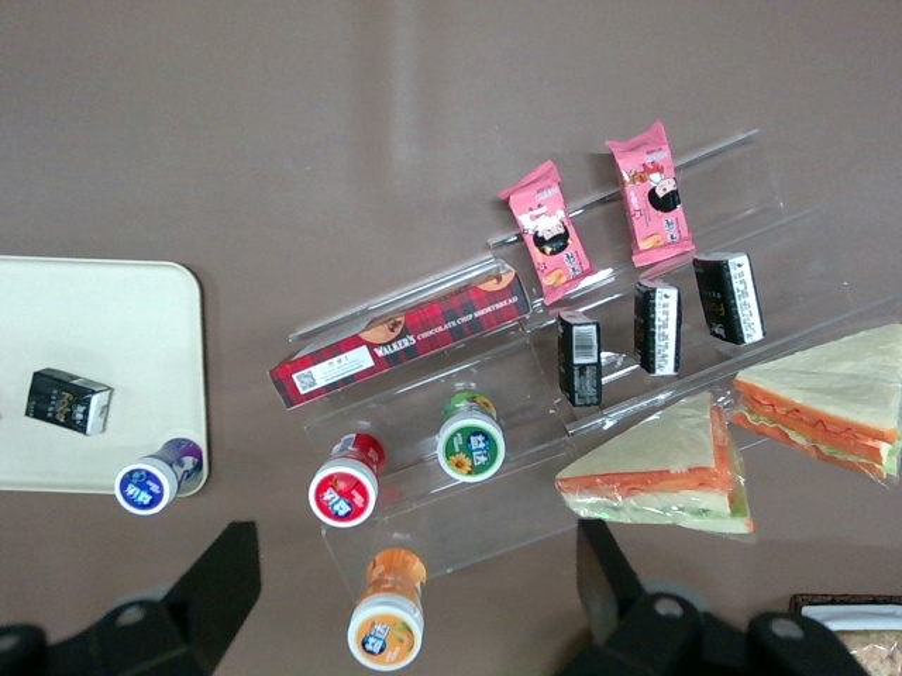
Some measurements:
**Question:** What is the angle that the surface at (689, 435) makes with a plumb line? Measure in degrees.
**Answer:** 6 deg.

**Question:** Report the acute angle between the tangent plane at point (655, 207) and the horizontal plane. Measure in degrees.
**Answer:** 2 deg.

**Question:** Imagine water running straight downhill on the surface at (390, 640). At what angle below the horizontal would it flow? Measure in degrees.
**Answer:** 3 deg.

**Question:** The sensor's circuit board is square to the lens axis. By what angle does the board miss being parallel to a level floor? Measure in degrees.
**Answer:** 10 deg.

